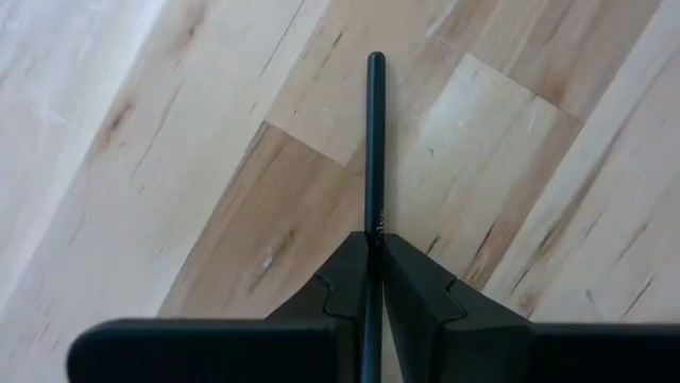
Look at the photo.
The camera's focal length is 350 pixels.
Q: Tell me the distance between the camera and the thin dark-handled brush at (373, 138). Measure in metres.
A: 0.101 meters
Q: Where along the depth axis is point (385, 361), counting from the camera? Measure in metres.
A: 0.109 meters
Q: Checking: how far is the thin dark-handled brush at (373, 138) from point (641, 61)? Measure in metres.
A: 0.082 meters
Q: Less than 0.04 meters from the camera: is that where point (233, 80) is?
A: no
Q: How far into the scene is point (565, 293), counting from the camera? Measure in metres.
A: 0.106 meters
